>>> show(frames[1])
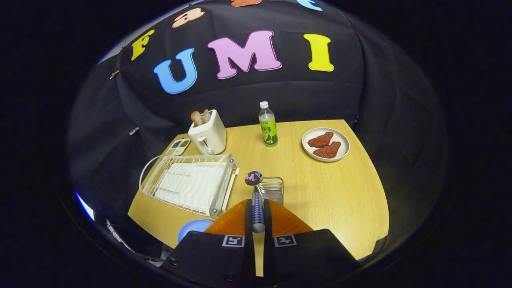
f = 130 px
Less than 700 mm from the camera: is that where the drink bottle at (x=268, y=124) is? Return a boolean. True
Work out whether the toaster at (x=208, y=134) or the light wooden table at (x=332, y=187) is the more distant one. The toaster
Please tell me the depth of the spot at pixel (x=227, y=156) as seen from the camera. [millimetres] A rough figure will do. 428 mm
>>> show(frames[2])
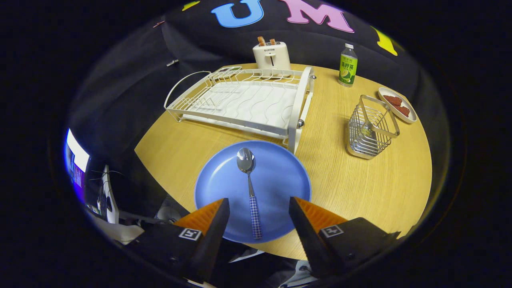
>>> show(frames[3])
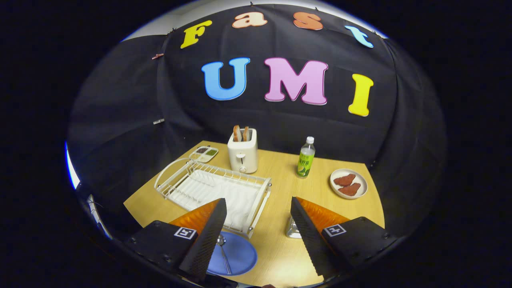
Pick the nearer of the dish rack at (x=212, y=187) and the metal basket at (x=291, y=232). The metal basket
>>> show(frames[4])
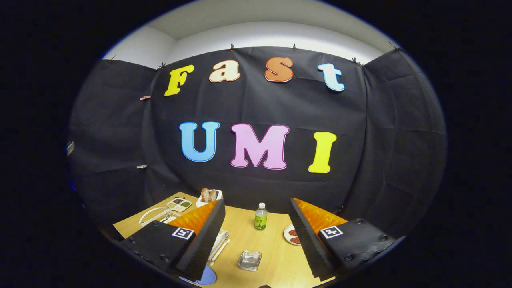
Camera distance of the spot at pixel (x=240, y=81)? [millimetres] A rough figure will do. 757 mm
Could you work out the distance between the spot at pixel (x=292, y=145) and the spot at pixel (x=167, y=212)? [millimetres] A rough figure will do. 883 mm
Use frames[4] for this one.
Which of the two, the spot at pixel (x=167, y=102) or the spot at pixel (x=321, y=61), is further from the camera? The spot at pixel (x=167, y=102)
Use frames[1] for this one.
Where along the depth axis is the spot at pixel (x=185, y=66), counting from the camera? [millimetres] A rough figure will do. 506 mm
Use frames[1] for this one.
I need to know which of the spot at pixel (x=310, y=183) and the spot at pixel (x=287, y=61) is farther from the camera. The spot at pixel (x=287, y=61)
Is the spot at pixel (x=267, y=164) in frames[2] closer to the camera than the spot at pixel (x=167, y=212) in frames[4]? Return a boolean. True
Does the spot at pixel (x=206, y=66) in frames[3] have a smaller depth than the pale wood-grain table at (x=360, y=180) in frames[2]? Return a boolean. False
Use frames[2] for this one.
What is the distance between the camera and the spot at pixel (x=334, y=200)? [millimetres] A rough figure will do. 167 mm
